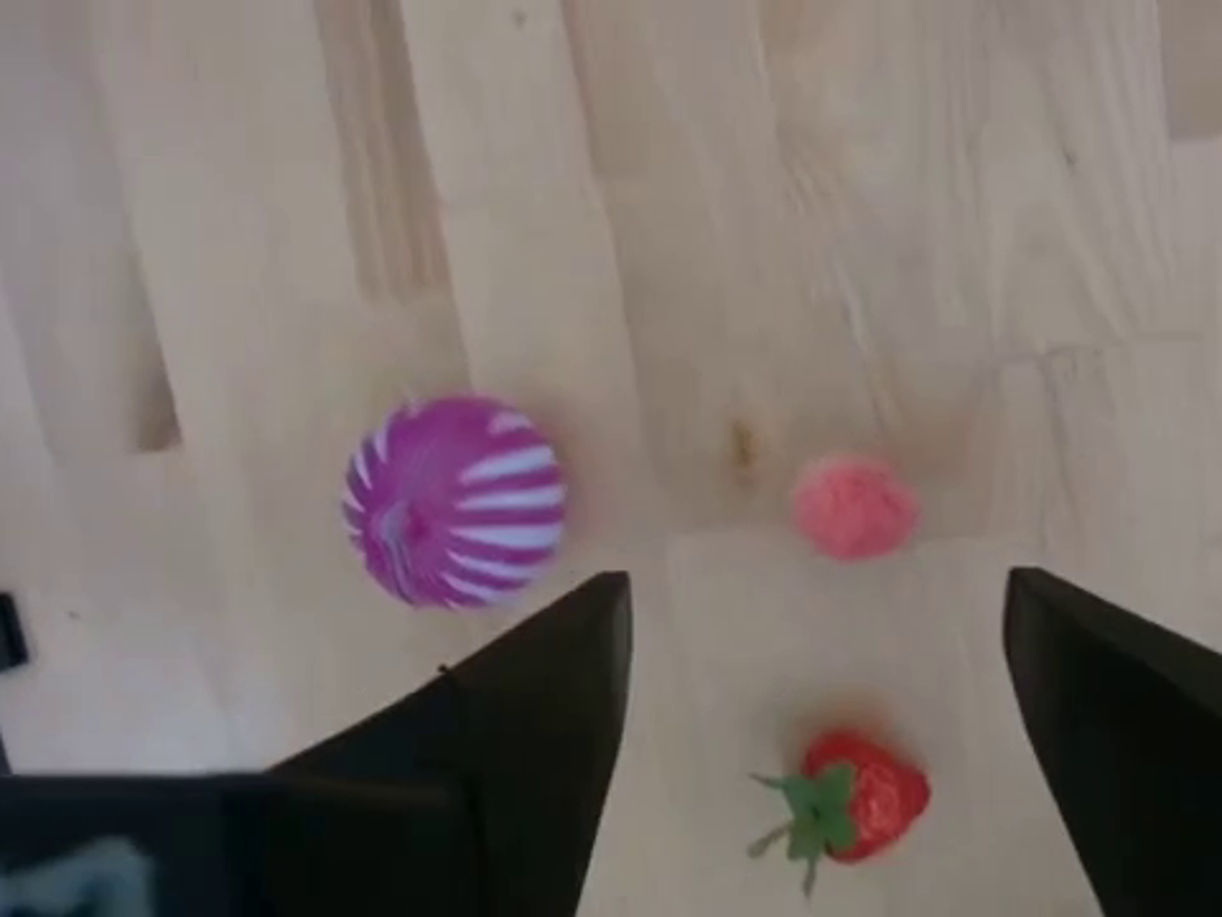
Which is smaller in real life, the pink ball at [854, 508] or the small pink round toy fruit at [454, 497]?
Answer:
The pink ball.
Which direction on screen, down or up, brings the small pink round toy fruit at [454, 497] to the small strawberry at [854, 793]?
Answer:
Down.
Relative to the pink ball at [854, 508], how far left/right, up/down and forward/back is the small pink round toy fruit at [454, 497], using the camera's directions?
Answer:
9.4 centimeters left, then 0.3 centimeters up, then 1.0 centimeters back.
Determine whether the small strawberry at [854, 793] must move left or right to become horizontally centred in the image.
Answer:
Left.
